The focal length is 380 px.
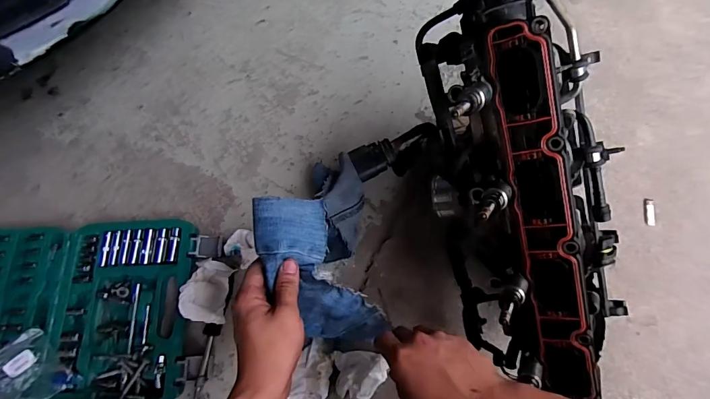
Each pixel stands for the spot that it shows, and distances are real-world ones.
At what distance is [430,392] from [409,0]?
25.35 inches

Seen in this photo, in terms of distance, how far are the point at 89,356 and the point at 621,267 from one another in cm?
74.9

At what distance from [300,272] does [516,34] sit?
28.8 cm

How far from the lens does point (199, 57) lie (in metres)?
0.672

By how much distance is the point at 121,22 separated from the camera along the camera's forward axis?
71.7 cm

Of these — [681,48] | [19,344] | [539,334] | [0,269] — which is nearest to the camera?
[539,334]

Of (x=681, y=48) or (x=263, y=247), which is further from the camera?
(x=681, y=48)

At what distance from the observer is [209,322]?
497 millimetres

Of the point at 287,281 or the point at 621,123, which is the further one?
the point at 621,123

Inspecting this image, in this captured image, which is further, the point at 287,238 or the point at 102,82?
the point at 102,82

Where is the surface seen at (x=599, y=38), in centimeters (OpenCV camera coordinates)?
(39.6, -26.1, 60.9)

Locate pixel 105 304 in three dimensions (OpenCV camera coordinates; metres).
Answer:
(-0.359, 0.151, 0.542)

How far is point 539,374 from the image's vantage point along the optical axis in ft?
1.148

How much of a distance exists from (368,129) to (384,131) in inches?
1.04

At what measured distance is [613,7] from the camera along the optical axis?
2.052 feet

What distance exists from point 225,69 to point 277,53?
94 mm

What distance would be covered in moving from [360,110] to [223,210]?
271 millimetres

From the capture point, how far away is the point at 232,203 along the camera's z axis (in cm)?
58.5

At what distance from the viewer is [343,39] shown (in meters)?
0.667

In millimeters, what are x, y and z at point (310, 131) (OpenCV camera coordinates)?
(-72, -111, 612)

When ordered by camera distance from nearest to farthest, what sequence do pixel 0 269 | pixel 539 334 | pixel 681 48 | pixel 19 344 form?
pixel 539 334 < pixel 19 344 < pixel 0 269 < pixel 681 48

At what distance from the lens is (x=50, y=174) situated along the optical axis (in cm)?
61.5

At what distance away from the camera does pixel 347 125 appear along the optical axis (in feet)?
2.009
